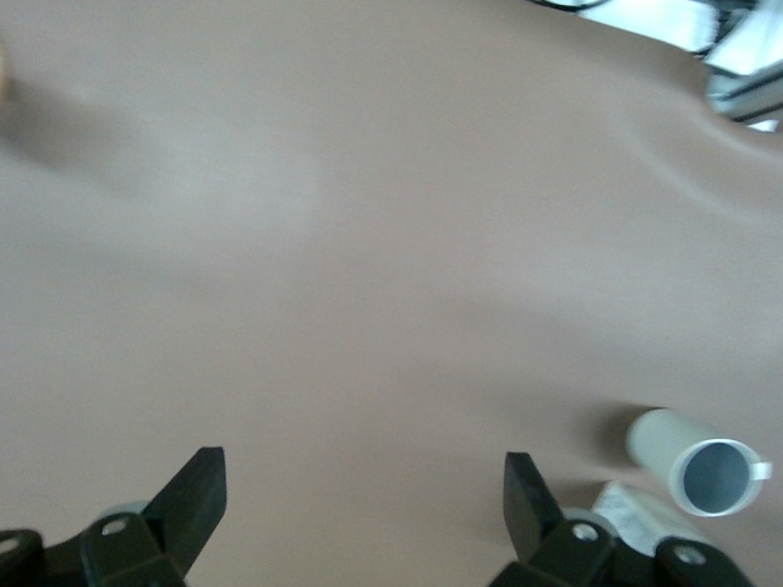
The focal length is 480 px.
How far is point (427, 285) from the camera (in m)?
0.529
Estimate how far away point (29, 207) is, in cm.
50.9
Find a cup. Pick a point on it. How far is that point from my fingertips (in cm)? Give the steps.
Where the fingertips would meet: pixel (365, 478), depth: about 16.4 cm
Cup: pixel (713, 473), depth: about 51.2 cm
Forward = object depth - fingertip depth = 51.2 - 16.4 = 34.8 cm
Right of the fingertips: about 35.7 cm
Down from the fingertips: about 12.9 cm
Total distance = sqrt(forward^2 + right^2 + down^2) = sqrt(34.8^2 + 35.7^2 + 12.9^2) = 51.5 cm
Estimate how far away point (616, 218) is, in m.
0.525
